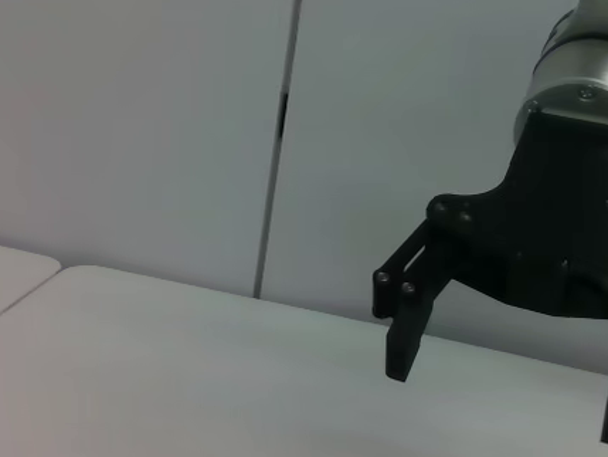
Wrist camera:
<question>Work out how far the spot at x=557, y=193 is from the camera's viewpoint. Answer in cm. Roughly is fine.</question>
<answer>35 cm, roughly.</answer>
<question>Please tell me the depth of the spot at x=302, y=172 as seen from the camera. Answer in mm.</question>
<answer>I'd say 822 mm.</answer>
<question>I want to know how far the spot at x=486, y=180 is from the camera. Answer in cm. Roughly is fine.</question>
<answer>I'd say 79 cm.</answer>
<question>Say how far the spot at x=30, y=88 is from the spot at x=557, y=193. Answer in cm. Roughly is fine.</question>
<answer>That's roughly 63 cm.</answer>
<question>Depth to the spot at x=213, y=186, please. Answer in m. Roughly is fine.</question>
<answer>About 0.84 m from the camera.</answer>
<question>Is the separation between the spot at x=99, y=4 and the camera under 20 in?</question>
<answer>nope</answer>
